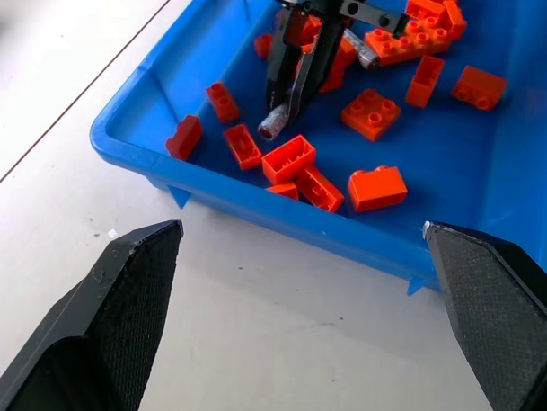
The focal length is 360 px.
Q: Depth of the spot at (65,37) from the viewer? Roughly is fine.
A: 0.29 m
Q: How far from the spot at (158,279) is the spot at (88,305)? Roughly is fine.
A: 0.02 m
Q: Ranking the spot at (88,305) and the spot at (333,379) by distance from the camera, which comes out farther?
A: the spot at (333,379)
